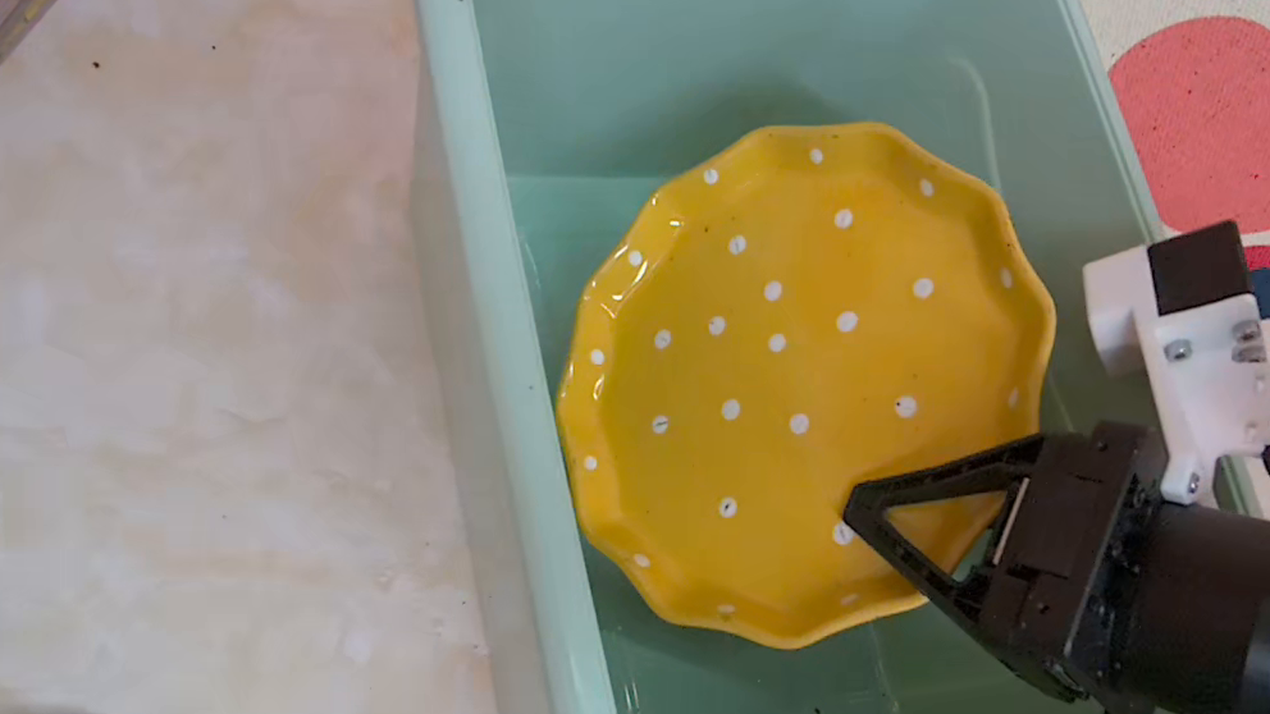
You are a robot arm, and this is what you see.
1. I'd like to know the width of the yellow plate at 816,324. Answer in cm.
Approx. 14.9 cm
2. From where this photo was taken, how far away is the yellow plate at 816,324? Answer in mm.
Approx. 333 mm
